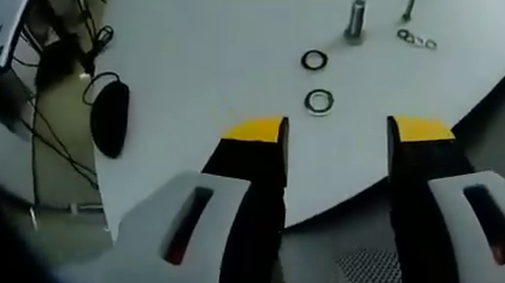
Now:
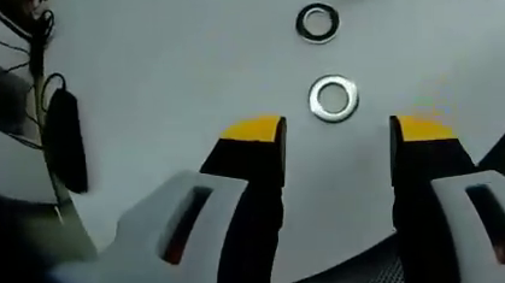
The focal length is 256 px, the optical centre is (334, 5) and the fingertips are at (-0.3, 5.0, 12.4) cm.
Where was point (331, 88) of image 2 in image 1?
[319, 97]
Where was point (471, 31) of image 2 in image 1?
[416, 72]
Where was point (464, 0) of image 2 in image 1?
[414, 53]
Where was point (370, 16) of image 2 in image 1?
[347, 58]
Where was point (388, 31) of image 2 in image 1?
[358, 68]
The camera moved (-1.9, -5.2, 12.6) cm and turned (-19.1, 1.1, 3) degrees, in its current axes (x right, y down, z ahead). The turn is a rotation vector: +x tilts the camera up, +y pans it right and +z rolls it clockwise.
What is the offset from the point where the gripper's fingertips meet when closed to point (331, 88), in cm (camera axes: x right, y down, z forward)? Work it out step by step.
In image 1: (319, 97)
Lens distortion: small
Without the rotation = (319, 97) rotated by (19.1, -1.1, -3) degrees = (317, 9)
Parallax in y = 9 - 88 = -79 px
Pixels from centre = 9 - 5 = 4 px
Depth = (focal length * move down - pixels from centre * move ahead) / parallax = (256 * (-5.2) - 4 * 12.6) / (-79) = (-1331.2 - 50.4) / (-79) = -1381.6 / (-79) = 17.5 cm
Right of the camera: about -0.2 cm
Down from the camera: about 5.9 cm
Offset = (right, down, depth) - fingertips = (-0.2, 5.9, 17.5) - (-0.3, 5.0, 12.4) = (0.1, 0.9, 5.1) cm
If I closed now, would that point be between the fingertips? no
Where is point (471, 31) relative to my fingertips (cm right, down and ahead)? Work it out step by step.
In image 1: (416, 72)
Lens distortion: too large to triangulate
Depth: about 21.0 cm
Right of the camera: about 12.6 cm
Down from the camera: about 2.4 cm
Offset = (right, down, depth) - fingertips = (12.6, 2.4, 21.0) - (-0.3, 5.0, 12.4) = (12.9, -2.6, 8.6) cm
If I closed now, would that point be between the fingertips? no
